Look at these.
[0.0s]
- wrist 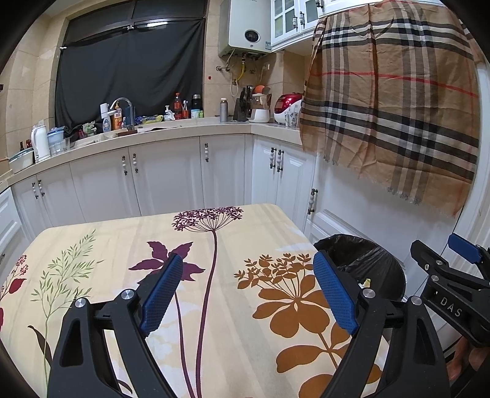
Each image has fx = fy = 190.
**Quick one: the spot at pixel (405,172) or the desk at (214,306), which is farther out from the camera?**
The spot at pixel (405,172).

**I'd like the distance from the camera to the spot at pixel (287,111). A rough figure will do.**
About 1040 millimeters.

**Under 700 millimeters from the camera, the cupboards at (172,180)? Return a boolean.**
False

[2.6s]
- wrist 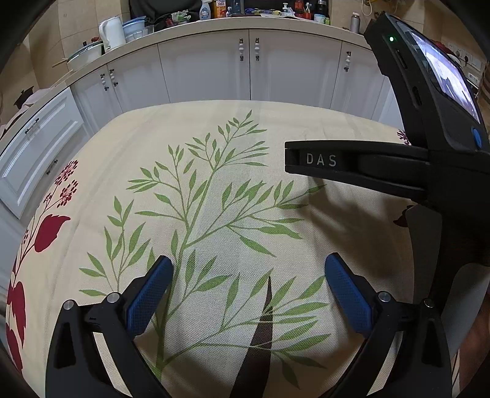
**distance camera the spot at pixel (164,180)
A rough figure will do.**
About 153 millimeters.

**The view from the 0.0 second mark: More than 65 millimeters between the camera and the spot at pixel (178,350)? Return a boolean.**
True

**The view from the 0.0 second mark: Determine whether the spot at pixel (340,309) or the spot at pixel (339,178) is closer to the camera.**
The spot at pixel (340,309).

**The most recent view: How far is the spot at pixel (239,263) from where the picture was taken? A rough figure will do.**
About 110 millimeters.

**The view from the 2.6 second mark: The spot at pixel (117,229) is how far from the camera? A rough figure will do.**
About 123 millimeters.

